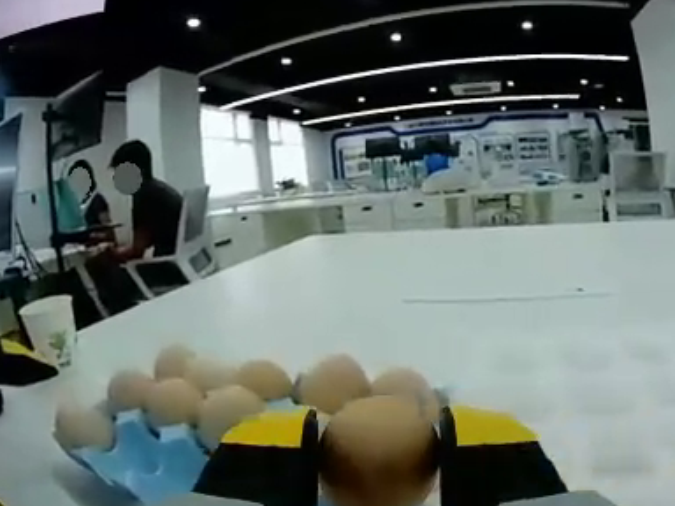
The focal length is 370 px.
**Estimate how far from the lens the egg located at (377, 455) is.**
Around 0.09 m.

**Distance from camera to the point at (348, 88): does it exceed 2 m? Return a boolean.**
True

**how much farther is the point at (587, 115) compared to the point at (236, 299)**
It's 3.86 m farther away.

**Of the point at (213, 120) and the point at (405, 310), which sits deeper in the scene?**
Probably the point at (213, 120).

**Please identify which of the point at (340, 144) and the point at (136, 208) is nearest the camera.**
It's the point at (136, 208).

